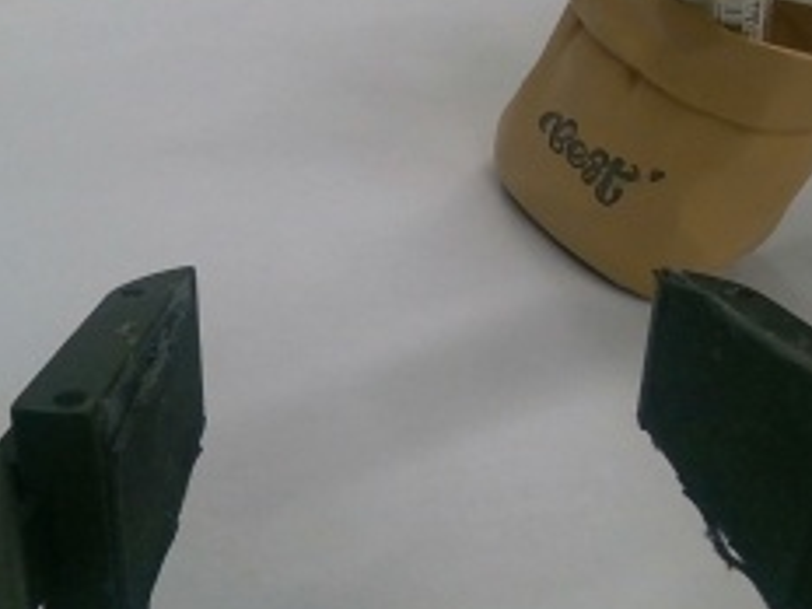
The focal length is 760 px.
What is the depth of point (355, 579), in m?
0.149
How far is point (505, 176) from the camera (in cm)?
23.2
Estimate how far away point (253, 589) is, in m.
0.145
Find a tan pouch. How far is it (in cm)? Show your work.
Pixel: (673, 120)
Endpoints: (570, 6), (803, 181)
Size in the image = sqrt((803 - 570)**2 + (181 - 6)**2) = 291 px
Real size ~ 7.3 cm
Depth = focal length * real size / size in the image = 760 * 7.3 / 291 = 19.1 cm
